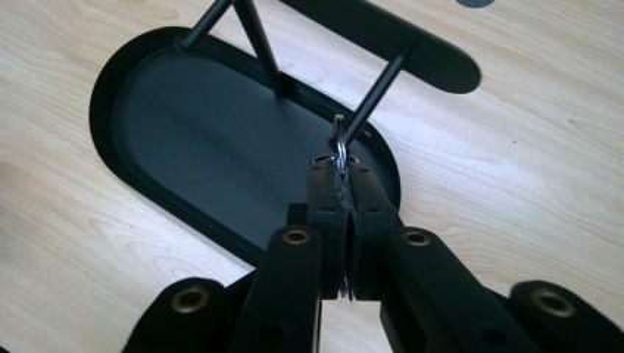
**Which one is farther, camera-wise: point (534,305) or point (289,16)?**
point (289,16)

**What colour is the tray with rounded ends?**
The tray is black.

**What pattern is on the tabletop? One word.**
Woodgrain

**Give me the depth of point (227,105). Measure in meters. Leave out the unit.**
0.310

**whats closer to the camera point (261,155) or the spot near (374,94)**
spot near (374,94)

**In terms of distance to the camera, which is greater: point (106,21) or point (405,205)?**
point (106,21)

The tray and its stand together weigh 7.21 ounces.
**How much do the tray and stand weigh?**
7.21 ounces

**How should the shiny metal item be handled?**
Keep the jaws closed on it until it is where you want to release it.

